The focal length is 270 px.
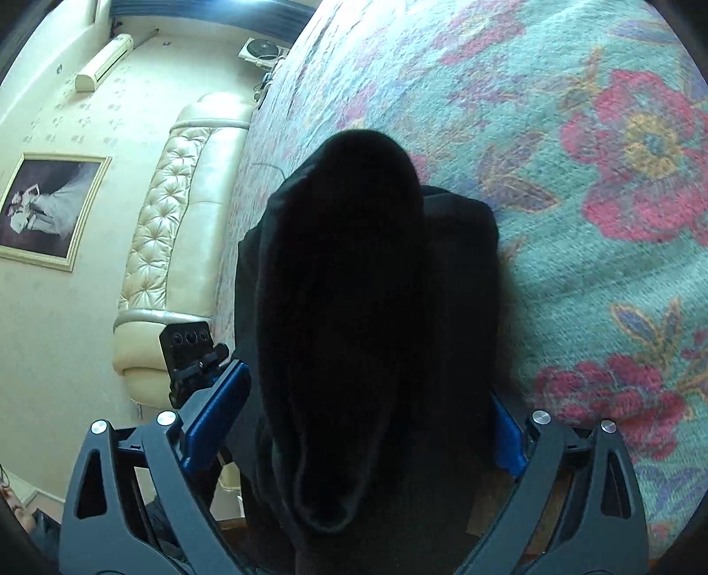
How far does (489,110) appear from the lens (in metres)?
0.102

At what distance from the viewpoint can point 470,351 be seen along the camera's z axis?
8.1 centimetres

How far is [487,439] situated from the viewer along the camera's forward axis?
0.079m

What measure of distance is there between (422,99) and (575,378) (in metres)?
0.177

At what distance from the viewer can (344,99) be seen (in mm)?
257

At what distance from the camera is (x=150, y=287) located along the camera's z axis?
1117 mm

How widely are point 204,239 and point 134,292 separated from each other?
493mm

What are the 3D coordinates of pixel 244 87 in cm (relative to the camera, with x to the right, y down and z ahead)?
(-103.9, -185.0, 189.2)

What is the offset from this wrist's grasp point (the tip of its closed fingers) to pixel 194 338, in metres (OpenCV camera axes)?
(-0.240, 0.043, 0.217)

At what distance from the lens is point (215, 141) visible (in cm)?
140.1

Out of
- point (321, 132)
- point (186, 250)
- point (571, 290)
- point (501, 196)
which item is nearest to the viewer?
point (571, 290)

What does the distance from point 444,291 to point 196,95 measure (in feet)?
9.013

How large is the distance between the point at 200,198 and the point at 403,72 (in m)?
1.486

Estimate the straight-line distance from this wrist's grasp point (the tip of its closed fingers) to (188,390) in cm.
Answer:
28.7

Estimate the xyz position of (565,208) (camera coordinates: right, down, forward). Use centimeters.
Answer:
(7.5, -2.7, 7.3)

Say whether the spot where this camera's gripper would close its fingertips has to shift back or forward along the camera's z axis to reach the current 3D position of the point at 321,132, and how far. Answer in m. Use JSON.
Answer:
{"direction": "forward", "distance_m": 0.170}

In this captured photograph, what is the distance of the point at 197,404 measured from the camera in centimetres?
7.7

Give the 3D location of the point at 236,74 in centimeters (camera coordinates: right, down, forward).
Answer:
(-118.7, -210.1, 189.7)

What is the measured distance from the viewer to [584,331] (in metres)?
0.063

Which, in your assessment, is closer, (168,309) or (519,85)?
(519,85)

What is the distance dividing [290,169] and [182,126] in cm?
171.8

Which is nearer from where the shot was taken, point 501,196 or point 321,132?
point 501,196

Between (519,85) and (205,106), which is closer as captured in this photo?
(519,85)

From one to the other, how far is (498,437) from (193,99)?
108.14 inches

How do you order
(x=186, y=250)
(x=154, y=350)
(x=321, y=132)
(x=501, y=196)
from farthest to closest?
(x=186, y=250) > (x=154, y=350) > (x=321, y=132) > (x=501, y=196)

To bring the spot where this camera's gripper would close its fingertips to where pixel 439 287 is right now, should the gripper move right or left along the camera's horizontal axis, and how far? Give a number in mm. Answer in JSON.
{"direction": "right", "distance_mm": 25}

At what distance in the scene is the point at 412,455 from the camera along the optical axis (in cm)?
7.8
